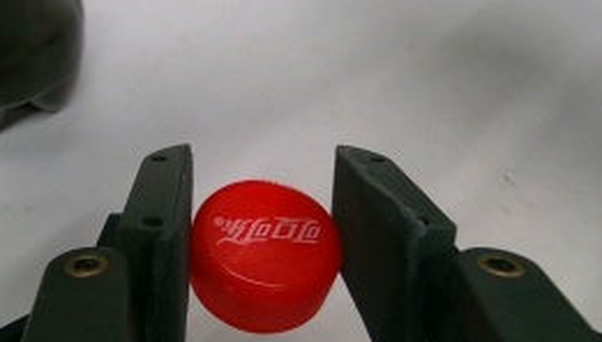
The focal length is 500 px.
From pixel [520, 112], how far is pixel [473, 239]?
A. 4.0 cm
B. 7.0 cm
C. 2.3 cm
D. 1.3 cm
B. 7.0 cm
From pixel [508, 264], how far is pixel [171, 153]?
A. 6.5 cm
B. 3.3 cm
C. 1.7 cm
A. 6.5 cm
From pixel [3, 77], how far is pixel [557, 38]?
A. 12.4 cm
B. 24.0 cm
B. 24.0 cm
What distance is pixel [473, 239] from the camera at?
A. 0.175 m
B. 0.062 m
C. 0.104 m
A. 0.175 m
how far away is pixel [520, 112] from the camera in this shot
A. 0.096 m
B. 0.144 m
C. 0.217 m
C. 0.217 m
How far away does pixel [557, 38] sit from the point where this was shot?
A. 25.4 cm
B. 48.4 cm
A. 25.4 cm
